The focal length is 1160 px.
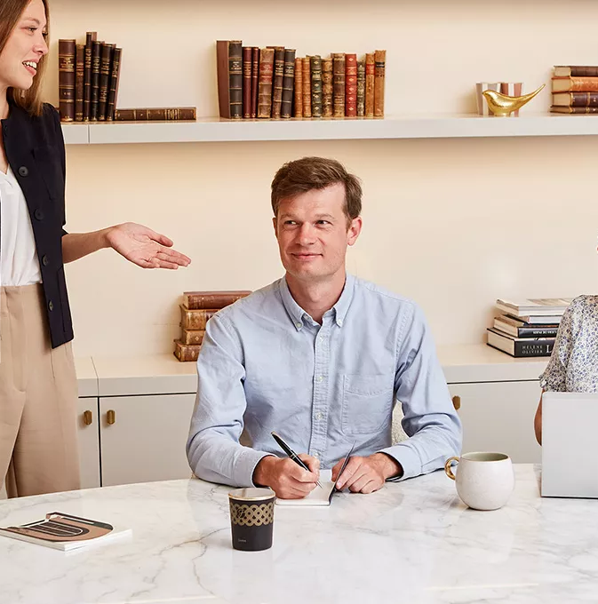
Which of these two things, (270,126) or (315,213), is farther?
(270,126)

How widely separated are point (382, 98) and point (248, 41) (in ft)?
1.66

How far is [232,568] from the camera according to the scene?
5.65 feet

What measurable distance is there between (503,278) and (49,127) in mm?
2021

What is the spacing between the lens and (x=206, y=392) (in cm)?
233

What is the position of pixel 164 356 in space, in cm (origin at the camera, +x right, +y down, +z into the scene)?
(-46, 19, 399)

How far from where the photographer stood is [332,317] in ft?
8.06

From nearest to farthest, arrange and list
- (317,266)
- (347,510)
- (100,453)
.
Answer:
(347,510) → (317,266) → (100,453)

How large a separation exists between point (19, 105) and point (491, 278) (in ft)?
6.81

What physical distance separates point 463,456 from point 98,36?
236cm

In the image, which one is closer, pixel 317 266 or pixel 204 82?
pixel 317 266

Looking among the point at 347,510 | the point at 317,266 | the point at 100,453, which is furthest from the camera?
the point at 100,453

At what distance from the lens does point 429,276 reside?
4175 millimetres

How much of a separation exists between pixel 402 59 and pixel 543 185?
69cm

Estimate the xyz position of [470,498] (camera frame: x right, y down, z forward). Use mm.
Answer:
(297, 341, 2004)

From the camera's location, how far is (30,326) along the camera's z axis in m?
2.57

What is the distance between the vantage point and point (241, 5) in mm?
3934

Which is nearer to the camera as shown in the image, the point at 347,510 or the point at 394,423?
the point at 347,510

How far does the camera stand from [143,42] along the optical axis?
390 centimetres

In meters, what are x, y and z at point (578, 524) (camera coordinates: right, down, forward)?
(0.47, 0.37, 1.94)

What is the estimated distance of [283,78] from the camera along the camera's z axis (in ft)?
12.4

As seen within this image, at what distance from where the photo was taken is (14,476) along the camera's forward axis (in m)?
2.69

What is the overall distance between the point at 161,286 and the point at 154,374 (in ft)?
1.57
